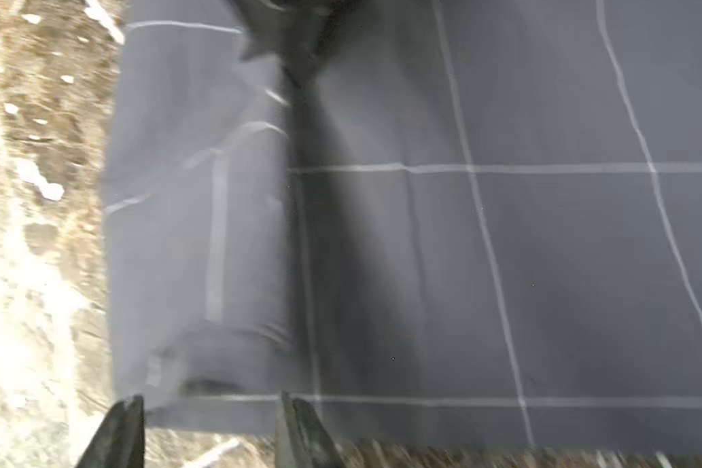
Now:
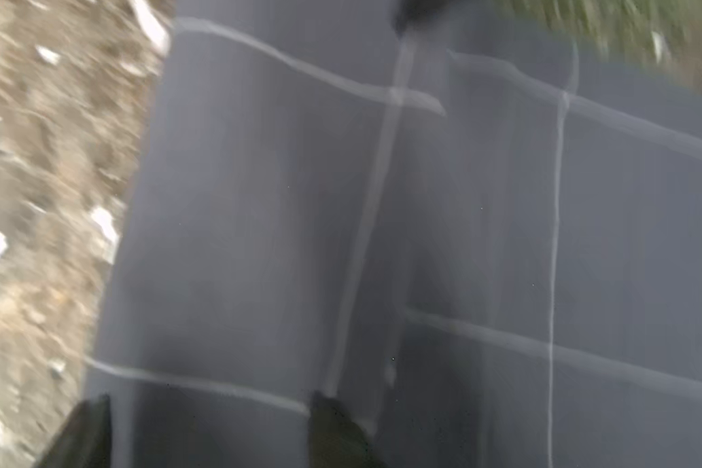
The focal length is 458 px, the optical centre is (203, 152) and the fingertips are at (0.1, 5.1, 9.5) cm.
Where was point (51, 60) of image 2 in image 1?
[69, 81]
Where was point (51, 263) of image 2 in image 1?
[91, 195]
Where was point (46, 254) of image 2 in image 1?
[87, 190]
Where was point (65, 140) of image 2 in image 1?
[86, 122]
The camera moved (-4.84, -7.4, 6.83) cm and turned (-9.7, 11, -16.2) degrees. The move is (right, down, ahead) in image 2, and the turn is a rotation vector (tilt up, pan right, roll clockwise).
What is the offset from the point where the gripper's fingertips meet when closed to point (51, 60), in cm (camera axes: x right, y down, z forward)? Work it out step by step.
In image 1: (69, 81)
Lens distortion: small
Without the rotation = (69, 81) rotated by (9.7, -11, 16.2) degrees = (-1, -63)
Shift in y = -63 − 60 = -123 px
Pixels from centre = -63 − 152 = -215 px
Depth = (focal length × move down − pixels from centre × move ahead) ÷ shift = (458 × (-7.4) − (-215) × 6.83) ÷ (-123) = (-3389.2 − (-1468.45)) ÷ (-123) = -1920.75 ÷ (-123) = 15.6 cm
Right of the camera ≈ -5.2 cm
Down from the camera ≈ -2.9 cm
From the fingertips = (right, down, depth) − fingertips = (-5.2, -2.9, 15.6) − (0.1, 5.1, 9.5) = (-5.3, -8.0, 6.1) cm
Is that point where the fingertips would close? no
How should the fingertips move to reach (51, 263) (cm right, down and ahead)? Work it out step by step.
In image 1: (91, 195)
Lens distortion: small
Without the rotation = (91, 195) rotated by (9.7, -11, 16.2) degrees = (-5, 70)
Shift in y = 70 − 263 = -193 px
Pixels from centre = 70 − 152 = -82 px
Depth = (focal length × move down − pixels from centre × move ahead) ÷ shift = (458 × (-7.4) − (-82) × 6.83) ÷ (-193) = (-3389.2 − (-560.06)) ÷ (-193) = -2829.14 ÷ (-193) = 14.7 cm
Right of the camera ≈ -4.9 cm
Down from the camera ≈ 3.3 cm
From the fingertips = (right, down, depth) − fingertips = (-4.9, 3.3, 14.7) − (0.1, 5.1, 9.5) = (-5.0, -1.8, 5.2) cm
Is that point where the fingertips would close? no
